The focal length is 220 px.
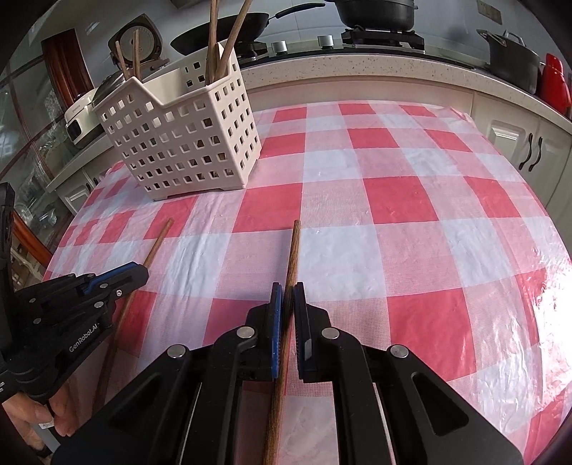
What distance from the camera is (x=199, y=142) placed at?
0.174 metres

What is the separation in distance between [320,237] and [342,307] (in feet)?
0.180

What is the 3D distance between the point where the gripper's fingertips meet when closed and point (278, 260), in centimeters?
3.2

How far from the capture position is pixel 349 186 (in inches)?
7.37

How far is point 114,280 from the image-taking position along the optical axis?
12.7 centimetres

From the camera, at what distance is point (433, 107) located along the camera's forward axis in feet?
0.960

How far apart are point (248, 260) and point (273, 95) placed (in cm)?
33.4

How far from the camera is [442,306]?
0.345ft

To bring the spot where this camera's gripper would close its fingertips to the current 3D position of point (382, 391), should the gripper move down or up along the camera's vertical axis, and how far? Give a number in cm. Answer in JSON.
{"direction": "down", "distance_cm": 1.9}

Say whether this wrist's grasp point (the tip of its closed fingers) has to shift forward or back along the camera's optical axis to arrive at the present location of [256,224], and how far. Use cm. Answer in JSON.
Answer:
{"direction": "forward", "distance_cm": 5.0}

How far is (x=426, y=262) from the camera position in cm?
12.6

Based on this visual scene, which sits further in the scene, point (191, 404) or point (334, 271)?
point (334, 271)

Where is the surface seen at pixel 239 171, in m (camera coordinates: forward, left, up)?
(0.197, 0.045, 0.061)

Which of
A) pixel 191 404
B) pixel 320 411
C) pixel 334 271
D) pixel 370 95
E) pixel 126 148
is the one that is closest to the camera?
pixel 191 404

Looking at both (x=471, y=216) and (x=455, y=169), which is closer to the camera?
(x=471, y=216)

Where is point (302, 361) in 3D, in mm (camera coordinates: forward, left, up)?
(68, -5, -43)

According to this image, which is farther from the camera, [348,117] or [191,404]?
[348,117]

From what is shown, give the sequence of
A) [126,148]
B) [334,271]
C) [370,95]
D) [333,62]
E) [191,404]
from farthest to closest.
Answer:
[370,95] > [333,62] > [126,148] > [334,271] > [191,404]

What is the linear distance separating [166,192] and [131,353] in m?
0.180

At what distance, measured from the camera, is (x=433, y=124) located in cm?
24.8

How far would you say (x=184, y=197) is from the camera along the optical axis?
230 mm

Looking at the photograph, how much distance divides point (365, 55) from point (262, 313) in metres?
0.397

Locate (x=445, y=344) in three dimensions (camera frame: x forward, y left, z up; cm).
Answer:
(9.1, -9.0, -6.2)

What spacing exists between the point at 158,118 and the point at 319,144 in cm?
18.0

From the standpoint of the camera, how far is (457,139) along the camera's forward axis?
21.5 centimetres

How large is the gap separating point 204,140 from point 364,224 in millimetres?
151

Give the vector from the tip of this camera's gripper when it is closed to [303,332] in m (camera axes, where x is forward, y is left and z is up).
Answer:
(-0.049, -0.005, -0.001)
